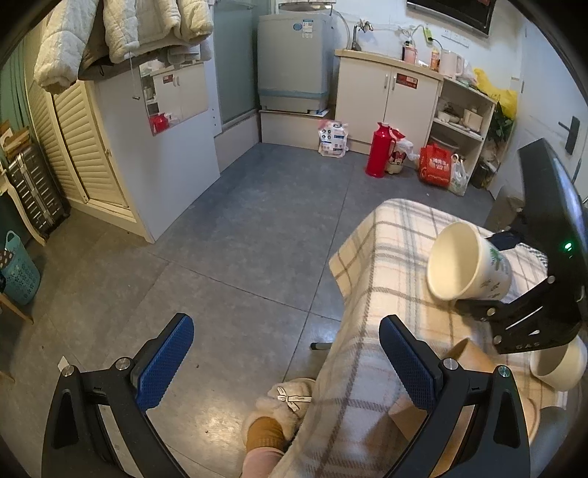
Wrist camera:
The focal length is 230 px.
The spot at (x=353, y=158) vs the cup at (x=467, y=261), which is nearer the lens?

The cup at (x=467, y=261).

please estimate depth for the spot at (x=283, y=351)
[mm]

Approximately 649 mm.

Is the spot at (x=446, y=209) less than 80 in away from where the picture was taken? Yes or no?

Yes.

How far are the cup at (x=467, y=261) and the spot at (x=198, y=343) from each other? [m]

Approximately 0.729 m.

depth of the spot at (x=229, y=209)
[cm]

Approximately 109.9 cm.

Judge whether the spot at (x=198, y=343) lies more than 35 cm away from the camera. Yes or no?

Yes.

